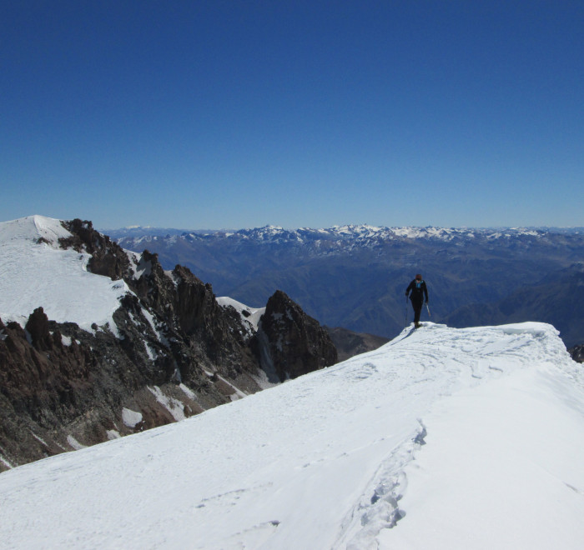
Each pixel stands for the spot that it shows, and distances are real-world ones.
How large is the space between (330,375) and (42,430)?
3461 cm

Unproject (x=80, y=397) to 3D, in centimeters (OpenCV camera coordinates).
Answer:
(-2365, 1376, 4450)

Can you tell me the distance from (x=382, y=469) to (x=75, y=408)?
149 feet

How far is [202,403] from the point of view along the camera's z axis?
64562 mm

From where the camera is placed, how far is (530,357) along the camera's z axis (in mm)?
15617

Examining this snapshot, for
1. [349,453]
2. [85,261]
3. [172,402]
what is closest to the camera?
[349,453]

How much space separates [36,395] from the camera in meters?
40.2

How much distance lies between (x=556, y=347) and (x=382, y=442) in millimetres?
11584

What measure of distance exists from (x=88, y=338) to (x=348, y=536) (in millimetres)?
51666

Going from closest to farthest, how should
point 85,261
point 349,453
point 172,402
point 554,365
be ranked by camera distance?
point 349,453 → point 554,365 → point 172,402 → point 85,261

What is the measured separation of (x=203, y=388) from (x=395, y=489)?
66.1m

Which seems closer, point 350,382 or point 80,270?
point 350,382

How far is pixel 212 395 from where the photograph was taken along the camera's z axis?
68500mm

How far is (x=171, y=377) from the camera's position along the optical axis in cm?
6269

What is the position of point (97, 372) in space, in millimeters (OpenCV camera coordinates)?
(-23953, 11951, 48938)

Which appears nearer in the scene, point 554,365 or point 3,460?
point 554,365

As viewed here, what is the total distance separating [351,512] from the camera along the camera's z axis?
21.0ft

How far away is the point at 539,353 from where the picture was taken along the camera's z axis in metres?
15.9

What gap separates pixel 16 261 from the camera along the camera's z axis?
69938mm

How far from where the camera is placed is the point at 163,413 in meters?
54.6

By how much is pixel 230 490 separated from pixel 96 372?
4564cm

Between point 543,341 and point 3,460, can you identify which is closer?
point 543,341

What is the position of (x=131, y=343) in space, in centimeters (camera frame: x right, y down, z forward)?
(-2261, 969, 5603)
